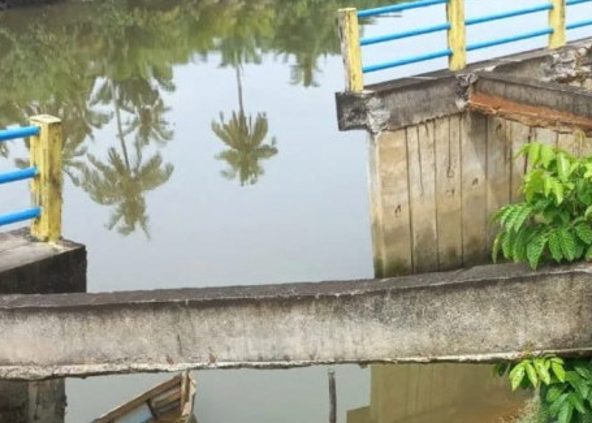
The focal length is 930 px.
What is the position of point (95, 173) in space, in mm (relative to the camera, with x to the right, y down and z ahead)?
(-3310, -623, 15758)

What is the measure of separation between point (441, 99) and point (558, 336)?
5.60 metres

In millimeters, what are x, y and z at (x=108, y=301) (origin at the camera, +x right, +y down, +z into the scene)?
(-967, 465, 4904)

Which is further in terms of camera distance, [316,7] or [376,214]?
[316,7]

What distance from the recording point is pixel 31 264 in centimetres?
578

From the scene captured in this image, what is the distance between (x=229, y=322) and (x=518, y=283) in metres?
1.46

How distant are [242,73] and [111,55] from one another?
456 centimetres

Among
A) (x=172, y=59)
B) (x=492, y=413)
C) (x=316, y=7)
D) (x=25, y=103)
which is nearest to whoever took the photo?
(x=492, y=413)

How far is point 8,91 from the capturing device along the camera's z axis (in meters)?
21.1

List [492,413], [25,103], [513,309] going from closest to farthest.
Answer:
[513,309] → [492,413] → [25,103]

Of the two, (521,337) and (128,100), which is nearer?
(521,337)

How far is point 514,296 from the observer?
14.6 ft

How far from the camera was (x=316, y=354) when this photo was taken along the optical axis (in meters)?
4.73

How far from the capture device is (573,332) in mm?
4417

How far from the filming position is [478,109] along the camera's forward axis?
977cm

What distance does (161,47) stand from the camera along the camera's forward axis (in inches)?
1020

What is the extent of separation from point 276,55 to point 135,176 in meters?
9.71

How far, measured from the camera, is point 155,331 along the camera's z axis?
191 inches

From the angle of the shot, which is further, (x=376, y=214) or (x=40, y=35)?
(x=40, y=35)

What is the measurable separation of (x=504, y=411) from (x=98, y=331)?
4461 mm

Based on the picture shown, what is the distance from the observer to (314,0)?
33.7 m

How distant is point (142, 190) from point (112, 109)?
538 centimetres

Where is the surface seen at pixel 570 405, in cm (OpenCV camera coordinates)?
(134, 95, 447)
